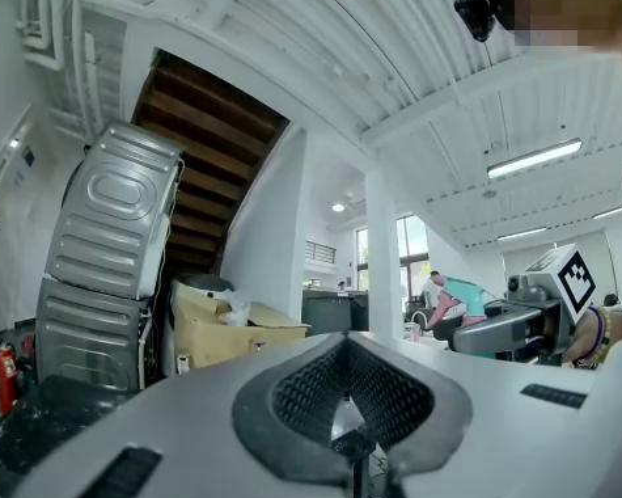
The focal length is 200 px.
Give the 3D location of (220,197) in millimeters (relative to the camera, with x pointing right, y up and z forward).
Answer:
(-986, 550, 2040)

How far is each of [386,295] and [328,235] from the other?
326.0 cm

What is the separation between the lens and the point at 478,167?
75.78 inches

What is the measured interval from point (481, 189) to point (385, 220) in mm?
2060

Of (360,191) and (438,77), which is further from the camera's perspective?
(360,191)

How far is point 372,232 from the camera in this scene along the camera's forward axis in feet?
6.10

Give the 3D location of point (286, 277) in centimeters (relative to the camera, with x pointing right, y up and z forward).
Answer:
(-16.4, -18.5, 129.5)

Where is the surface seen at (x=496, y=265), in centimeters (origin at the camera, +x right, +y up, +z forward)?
(502.6, -50.4, 401.7)

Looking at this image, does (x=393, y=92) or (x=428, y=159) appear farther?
(x=428, y=159)

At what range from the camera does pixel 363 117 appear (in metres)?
1.64

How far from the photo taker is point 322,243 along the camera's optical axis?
4675 mm

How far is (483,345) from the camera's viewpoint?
0.12 metres

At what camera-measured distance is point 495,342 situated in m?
0.12

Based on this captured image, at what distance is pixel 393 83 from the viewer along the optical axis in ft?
4.04

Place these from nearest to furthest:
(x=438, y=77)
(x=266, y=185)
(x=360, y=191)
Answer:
(x=438, y=77) → (x=266, y=185) → (x=360, y=191)

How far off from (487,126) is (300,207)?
2.10 meters

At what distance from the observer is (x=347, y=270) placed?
4645mm

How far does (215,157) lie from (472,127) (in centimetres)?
257.3

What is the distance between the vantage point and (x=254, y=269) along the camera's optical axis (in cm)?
171.0

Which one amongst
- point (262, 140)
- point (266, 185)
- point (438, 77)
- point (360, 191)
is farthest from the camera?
point (360, 191)

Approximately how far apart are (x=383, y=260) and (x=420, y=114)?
52.92 inches

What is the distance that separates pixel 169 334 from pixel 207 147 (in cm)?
163.2

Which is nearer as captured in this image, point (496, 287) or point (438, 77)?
point (438, 77)
